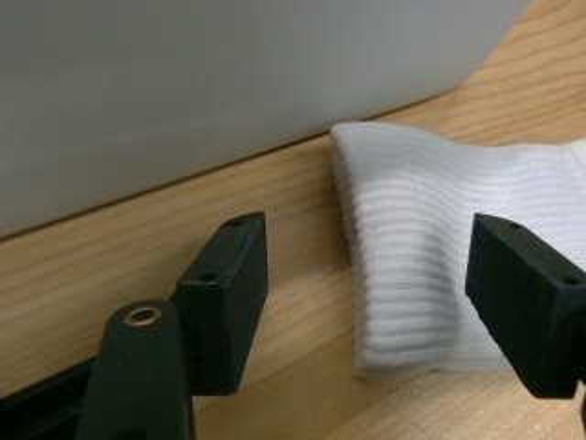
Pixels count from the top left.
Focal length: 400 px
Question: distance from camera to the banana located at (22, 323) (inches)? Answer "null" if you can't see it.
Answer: null

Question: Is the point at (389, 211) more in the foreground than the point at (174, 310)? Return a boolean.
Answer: false

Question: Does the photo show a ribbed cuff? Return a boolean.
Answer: true

